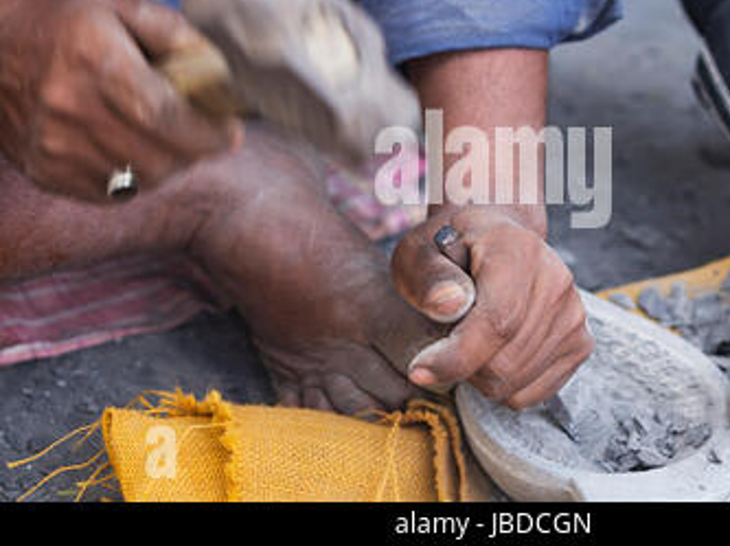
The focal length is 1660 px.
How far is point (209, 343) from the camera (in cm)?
118.1
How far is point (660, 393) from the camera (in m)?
1.058
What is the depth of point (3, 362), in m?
1.114
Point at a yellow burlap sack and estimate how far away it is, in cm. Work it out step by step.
Location: (283, 452)
Opposite edges: (108, 448), (463, 461)
Apparent size = √((463 - 108)² + (461 - 448)²) = 355 px
Real size ≈ 21.1 cm
Depth = focal length · real size / apparent size = 1660 · 21.1 / 355 = 98.7 cm
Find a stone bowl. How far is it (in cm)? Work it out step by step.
Location: (606, 413)
Opposite edges: (468, 437), (726, 413)
Apparent size = √((726 - 468)² + (437 - 413)²) = 259 px
Real size ≈ 16.1 cm
Depth = focal length · real size / apparent size = 1660 · 16.1 / 259 = 103.2 cm
